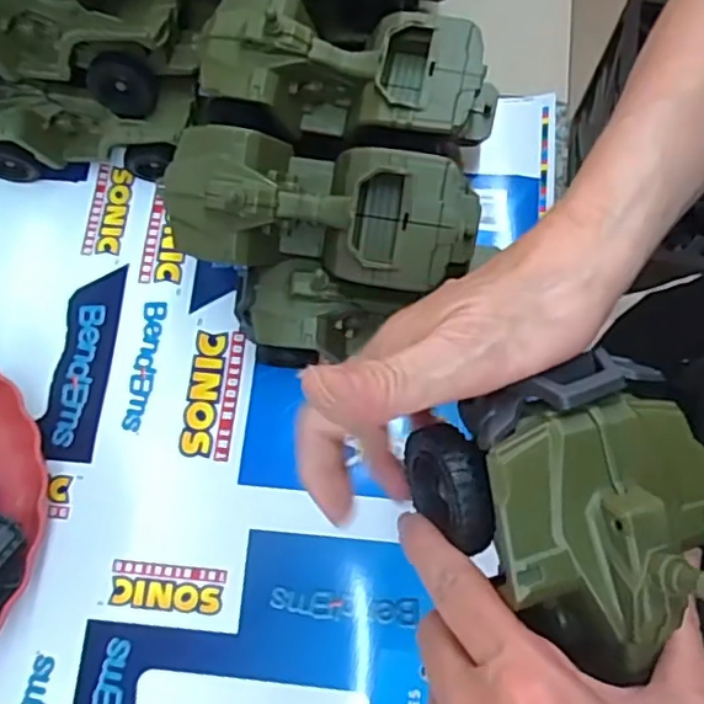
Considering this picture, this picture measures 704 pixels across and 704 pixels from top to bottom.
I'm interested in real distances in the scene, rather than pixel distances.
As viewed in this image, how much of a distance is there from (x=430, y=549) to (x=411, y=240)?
22.0cm

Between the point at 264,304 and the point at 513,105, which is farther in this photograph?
the point at 513,105

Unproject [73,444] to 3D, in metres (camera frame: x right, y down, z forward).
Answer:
(-0.199, 0.066, 0.504)

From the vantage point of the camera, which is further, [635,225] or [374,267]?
[374,267]

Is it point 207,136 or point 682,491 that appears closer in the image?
point 682,491

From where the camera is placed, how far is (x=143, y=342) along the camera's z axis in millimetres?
527

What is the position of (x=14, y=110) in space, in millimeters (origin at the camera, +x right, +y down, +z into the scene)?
(-242, -173, 504)

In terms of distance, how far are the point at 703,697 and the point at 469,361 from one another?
0.12 metres

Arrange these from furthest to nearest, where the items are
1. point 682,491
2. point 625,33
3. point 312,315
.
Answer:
point 625,33 → point 312,315 → point 682,491

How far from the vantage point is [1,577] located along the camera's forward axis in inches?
17.33

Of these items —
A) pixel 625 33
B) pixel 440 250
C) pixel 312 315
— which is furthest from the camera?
pixel 625 33

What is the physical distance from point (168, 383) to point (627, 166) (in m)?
0.37

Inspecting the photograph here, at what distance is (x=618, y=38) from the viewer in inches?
42.51

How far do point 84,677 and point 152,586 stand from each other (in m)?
0.07

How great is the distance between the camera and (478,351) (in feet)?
0.69

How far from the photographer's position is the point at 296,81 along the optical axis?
447 mm

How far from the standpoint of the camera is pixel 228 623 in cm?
47.4

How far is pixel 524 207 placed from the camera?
540 mm

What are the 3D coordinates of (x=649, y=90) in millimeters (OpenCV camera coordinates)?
(107, -94, 254)

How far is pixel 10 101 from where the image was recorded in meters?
0.50

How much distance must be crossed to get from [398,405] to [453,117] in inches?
10.59

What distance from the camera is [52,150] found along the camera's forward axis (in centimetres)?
52.6
